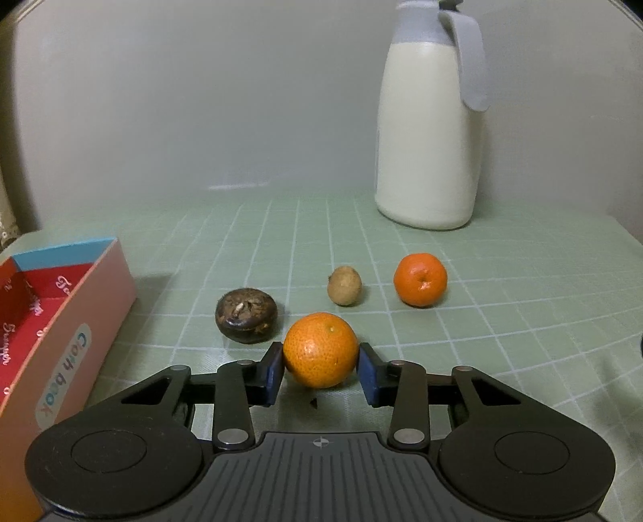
- Suppose a tracker confused the two and placed the small orange fruit @ 420,274 at the dark brown fruit @ 246,312's location. In the image, is its error toward the right or left?
- left
- If columns are counted from the image's right edge, is the small orange fruit @ 420,274's column number minus the large orange @ 320,345's negative or positive?
- negative
- Sweeping sideways from the photo's centre, which direction gets you to the edge without ever passing the box @ 74,318, right or left?
- right
